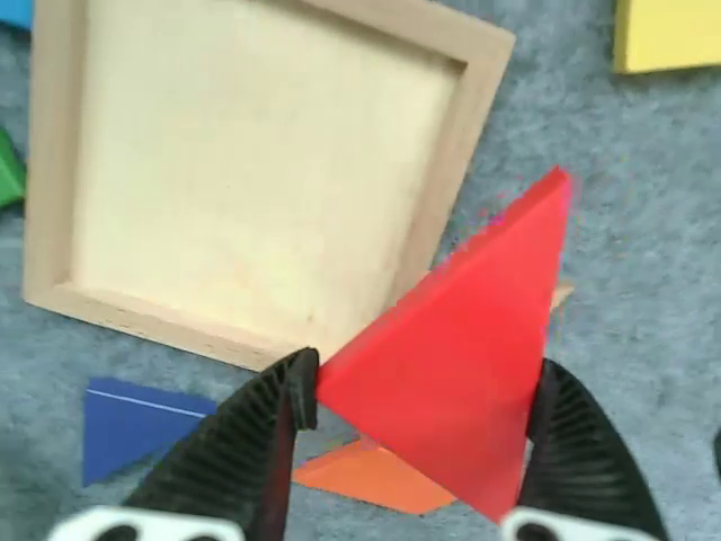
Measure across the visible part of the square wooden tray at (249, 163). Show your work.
Physical span ≈ 12.5 cm
Edges: (30, 174), (459, 188)
Span in pixels = √((459 − 30)² + (188 − 174)²) = 429 px
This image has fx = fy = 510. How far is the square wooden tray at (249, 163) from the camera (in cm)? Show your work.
Depth = focal length × physical span / span in pixels = 510 × 12.5 / 429 = 14.9 cm
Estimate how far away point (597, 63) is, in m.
0.142
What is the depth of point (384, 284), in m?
0.163
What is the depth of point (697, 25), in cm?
12.9
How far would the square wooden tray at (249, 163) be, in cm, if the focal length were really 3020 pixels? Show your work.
Depth = focal length × physical span / span in pixels = 3020 × 12.5 / 429 = 88.0 cm
